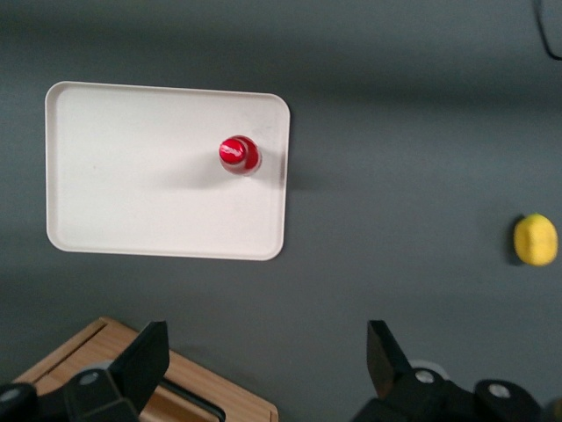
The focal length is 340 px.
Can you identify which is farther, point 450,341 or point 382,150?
point 450,341

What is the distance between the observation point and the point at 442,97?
558mm

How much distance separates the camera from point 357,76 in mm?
548

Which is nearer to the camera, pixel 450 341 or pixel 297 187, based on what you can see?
pixel 297 187

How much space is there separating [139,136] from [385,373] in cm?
53.2

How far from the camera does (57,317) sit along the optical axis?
1.822 ft

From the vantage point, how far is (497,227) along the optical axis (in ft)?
1.916

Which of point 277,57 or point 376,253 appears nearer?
point 277,57

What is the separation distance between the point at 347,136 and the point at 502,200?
0.294 metres

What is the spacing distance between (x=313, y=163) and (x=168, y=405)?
1.351 ft

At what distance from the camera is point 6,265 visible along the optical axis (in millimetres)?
543

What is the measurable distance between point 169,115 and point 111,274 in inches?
10.92

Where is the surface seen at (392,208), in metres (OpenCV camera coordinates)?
(0.181, -0.005, 0.571)

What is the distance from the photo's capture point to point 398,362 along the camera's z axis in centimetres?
10.5

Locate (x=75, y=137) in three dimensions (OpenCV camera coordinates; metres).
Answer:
(-0.331, -0.117, 0.531)

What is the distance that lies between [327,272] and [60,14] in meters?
0.584

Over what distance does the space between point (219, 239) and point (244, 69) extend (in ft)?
0.910

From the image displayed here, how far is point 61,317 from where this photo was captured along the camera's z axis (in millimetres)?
556

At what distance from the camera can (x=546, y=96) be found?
1.861ft

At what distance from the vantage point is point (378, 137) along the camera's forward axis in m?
0.559

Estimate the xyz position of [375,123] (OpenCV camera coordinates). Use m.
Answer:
(0.149, -0.145, 0.556)
